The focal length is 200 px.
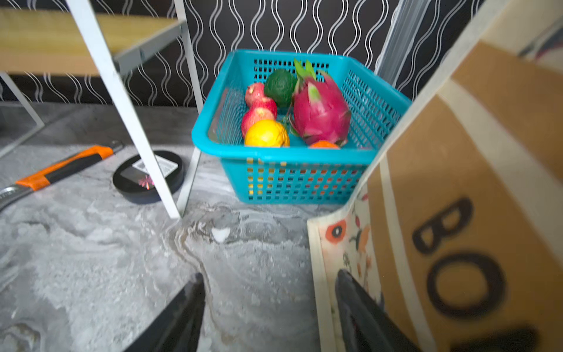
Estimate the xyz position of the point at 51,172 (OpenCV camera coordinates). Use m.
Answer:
(-0.288, 0.002, 0.257)

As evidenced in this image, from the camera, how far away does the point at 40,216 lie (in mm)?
226

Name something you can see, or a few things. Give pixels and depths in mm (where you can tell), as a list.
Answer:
- teal basket (274, 155): 160 mm
- black tin (146, 176)

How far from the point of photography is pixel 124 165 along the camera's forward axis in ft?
0.868

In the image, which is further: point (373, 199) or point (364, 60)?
point (364, 60)

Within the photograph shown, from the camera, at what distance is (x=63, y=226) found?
0.718 ft

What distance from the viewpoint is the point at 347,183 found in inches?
8.40

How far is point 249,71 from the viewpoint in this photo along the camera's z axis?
0.428m

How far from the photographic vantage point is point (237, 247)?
0.701 ft

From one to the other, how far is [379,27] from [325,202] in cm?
39.1

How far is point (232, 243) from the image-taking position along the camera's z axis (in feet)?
0.712

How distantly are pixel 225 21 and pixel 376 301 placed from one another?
0.475 m

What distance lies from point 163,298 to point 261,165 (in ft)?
0.467

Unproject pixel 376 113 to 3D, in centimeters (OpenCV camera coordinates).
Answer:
(16.5, -8.4, 30.8)

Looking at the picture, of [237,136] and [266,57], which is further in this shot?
[266,57]

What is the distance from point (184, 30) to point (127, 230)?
0.257 m

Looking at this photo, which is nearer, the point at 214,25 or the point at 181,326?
the point at 181,326

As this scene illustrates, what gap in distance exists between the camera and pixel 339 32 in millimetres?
414
